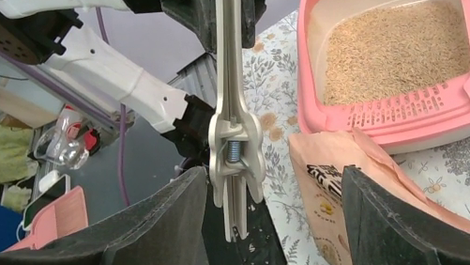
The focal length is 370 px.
> For a robot that picked up the peach-pink litter bag @ [321, 155], which way would it carry it to reach the white clip @ [237, 164], left or right in the frame?
Left
> would the gripper's fingertips end up beyond the peach-pink litter bag @ [321, 155] after going 22 cm forward? Yes or no?
Yes
> Is advancing the gripper 2.9 cm enough to take its fingertips past the white clip @ [237, 164]? Yes or no?
Yes
